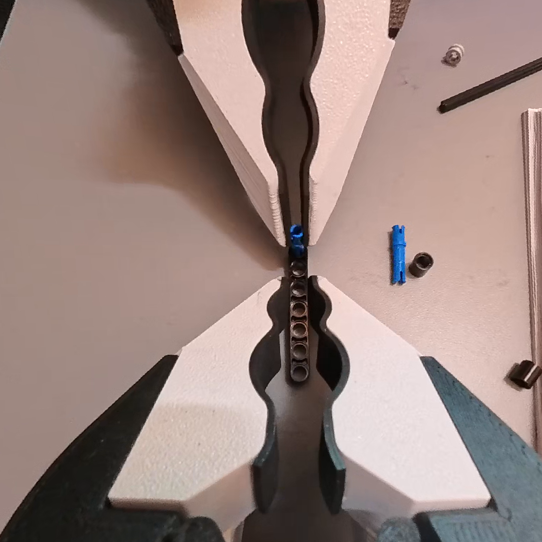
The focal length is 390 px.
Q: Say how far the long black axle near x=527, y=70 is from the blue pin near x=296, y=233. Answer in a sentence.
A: distance from the long black axle near x=527, y=70 to the blue pin near x=296, y=233 is roughly 5.5 inches
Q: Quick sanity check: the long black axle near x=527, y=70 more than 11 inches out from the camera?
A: nope
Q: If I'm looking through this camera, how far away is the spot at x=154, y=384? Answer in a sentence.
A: The spot at x=154, y=384 is at a depth of 3.4 inches.
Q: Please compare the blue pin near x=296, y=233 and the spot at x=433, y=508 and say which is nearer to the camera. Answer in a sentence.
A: Comparing the blue pin near x=296, y=233 with the spot at x=433, y=508, the nearer to the camera is the spot at x=433, y=508.
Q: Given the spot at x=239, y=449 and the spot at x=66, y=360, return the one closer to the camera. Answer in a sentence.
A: Looking at the spot at x=239, y=449 and the spot at x=66, y=360, what sits nearer the lens is the spot at x=239, y=449.
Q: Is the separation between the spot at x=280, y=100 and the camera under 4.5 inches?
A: nope
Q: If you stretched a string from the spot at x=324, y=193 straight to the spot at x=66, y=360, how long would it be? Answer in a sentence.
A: The distance separating the spot at x=324, y=193 and the spot at x=66, y=360 is roughly 4.6 inches.
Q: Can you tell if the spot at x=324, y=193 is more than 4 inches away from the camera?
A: yep
